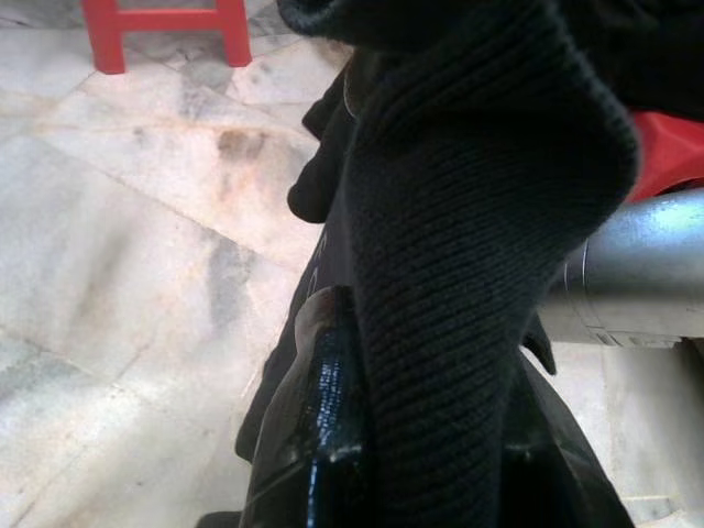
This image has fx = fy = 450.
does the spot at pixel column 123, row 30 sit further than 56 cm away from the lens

Yes.

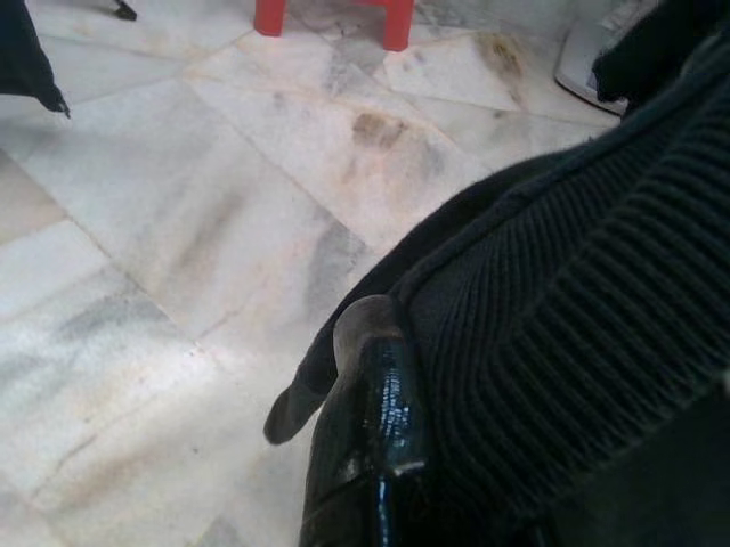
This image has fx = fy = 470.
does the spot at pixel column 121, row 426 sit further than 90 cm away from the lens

No.

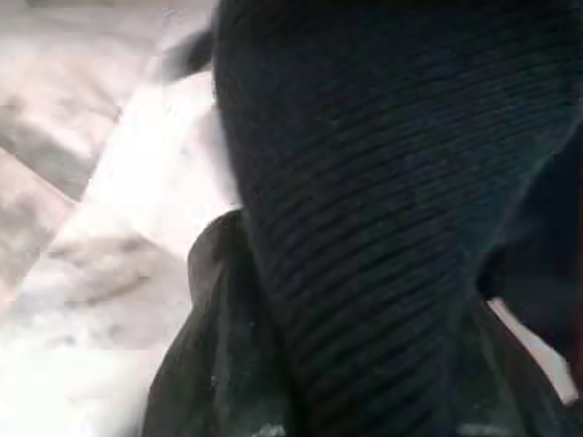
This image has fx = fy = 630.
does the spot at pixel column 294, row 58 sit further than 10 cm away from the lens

No.

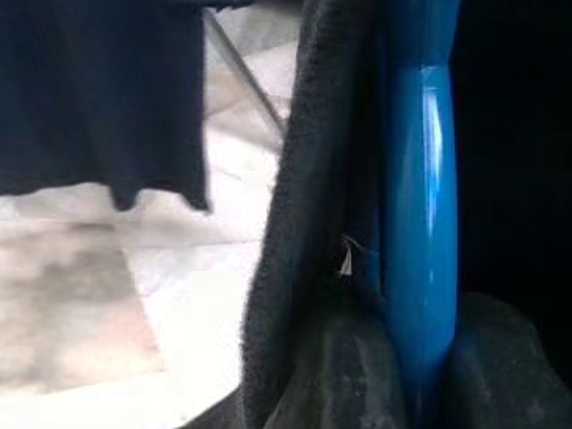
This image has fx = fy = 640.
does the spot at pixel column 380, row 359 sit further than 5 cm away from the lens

Yes.

